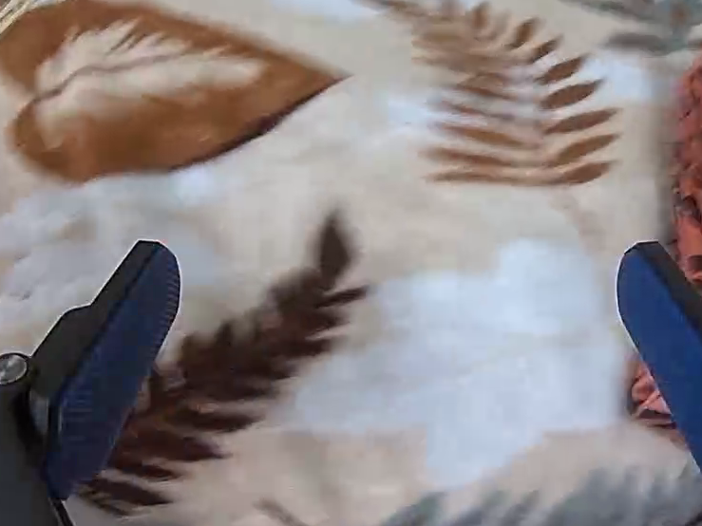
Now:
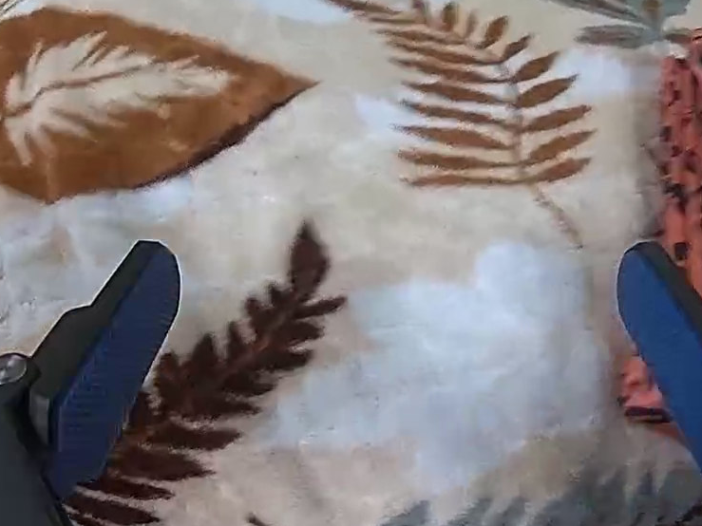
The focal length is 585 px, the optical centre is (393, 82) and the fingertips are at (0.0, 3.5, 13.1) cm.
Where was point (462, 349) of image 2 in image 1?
[479, 343]
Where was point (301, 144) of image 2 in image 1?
[329, 137]
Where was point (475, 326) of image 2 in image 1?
[493, 321]
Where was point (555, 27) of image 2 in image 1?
[583, 30]
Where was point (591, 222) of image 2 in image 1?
[612, 224]
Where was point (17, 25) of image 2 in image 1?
[52, 9]
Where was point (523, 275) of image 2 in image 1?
[543, 274]
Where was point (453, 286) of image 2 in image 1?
[473, 281]
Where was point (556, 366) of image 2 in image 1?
[571, 363]
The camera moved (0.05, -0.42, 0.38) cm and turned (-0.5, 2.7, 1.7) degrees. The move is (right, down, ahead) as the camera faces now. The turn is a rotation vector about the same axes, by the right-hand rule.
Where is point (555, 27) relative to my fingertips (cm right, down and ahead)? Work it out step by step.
In image 1: (583, 30)
Lens distortion: small
Corrected for the turn = (583, 30) rotated by (0.5, -2.7, -1.7) degrees = (551, 20)
Disparity in y = 20 − 27 = -7 px, too small to triangulate
Depth by eye ≈ 36.8 cm
Right of the camera ≈ 10.5 cm
Down from the camera ≈ -3.6 cm
Offset = (right, down, depth) − fingertips = (10.5, -3.6, 36.8) − (0.0, 3.5, 13.1) = (10.5, -7.1, 23.7) cm
Is that point where the fingertips would close? no
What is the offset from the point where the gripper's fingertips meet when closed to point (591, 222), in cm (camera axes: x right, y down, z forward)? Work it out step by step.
In image 1: (612, 224)
Lens distortion: too large to triangulate
Depth by eye ≈ 25.6 cm
Right of the camera ≈ 9.2 cm
Down from the camera ≈ 6.6 cm
Offset = (right, down, depth) − fingertips = (9.2, 6.6, 25.6) − (0.0, 3.5, 13.1) = (9.2, 3.1, 12.5) cm
Is that point where the fingertips would close? no
